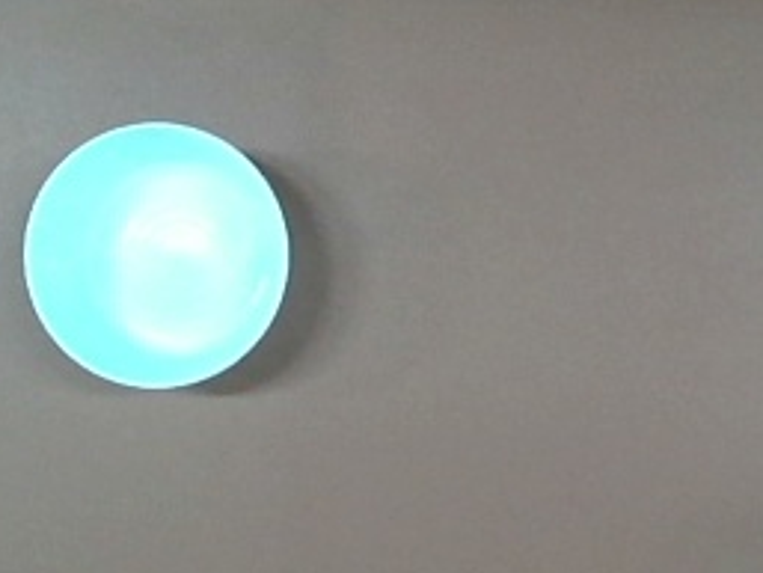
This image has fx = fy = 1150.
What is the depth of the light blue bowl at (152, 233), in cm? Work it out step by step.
Real size ≈ 12.2 cm
Edge pixels: (155, 123), (155, 387)
Size in the image = 387 − 123 = 264 px
Distance = focal length × real size ÷ size in the image = 1150 × 12.2 ÷ 264 = 53.1 cm
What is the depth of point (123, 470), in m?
0.563
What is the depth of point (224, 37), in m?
0.560
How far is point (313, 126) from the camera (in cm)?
56.0
